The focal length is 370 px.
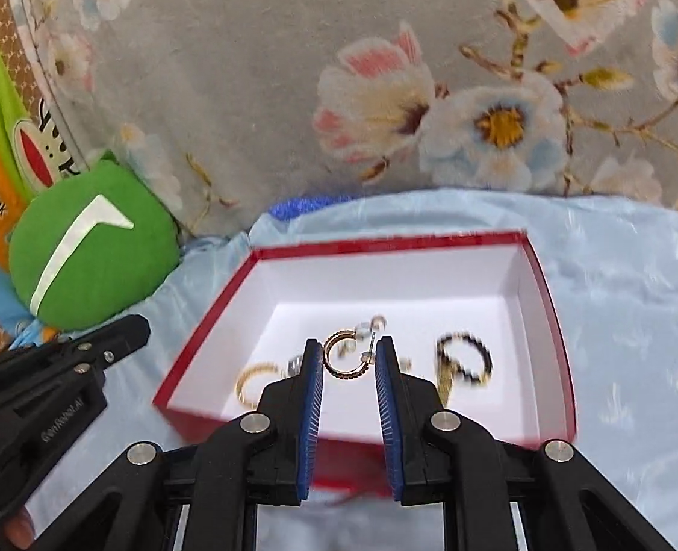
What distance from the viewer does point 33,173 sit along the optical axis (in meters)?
0.554

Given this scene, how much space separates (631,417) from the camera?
0.244 m

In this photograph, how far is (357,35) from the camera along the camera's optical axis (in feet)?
1.260

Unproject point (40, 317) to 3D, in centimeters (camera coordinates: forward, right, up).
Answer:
(53.4, -56.1, -8.6)

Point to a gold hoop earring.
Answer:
(341, 354)

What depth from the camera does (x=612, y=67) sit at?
0.319 metres

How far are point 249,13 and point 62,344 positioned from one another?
437 millimetres

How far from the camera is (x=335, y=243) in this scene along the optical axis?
0.430 meters

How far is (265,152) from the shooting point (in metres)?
0.545

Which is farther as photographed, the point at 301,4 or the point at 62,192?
the point at 62,192

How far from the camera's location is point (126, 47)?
428 mm

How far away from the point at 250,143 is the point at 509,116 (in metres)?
0.375

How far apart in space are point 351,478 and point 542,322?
209mm

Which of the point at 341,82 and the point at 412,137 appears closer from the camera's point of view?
the point at 341,82

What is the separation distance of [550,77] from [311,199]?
0.405m

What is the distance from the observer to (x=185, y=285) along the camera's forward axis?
57.9 cm

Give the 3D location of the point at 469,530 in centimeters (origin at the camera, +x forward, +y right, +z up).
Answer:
(5.0, 2.2, -4.4)

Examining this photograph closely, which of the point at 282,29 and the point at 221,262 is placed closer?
the point at 282,29
